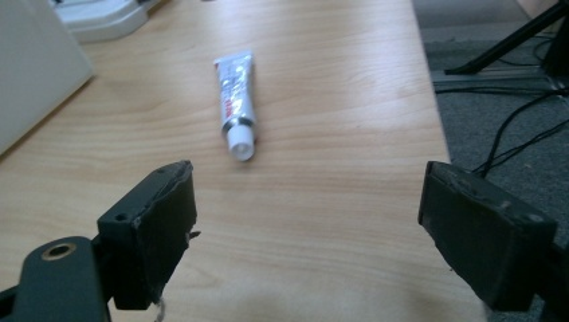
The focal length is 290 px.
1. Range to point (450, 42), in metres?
It's about 1.387 m away.
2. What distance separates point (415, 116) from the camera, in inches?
Looks like 6.8 in.
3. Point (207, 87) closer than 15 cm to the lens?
no
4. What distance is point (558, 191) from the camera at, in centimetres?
Looks like 80.5 cm.
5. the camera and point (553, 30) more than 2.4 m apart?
no
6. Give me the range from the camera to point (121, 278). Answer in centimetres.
The depth is 6.6 cm.
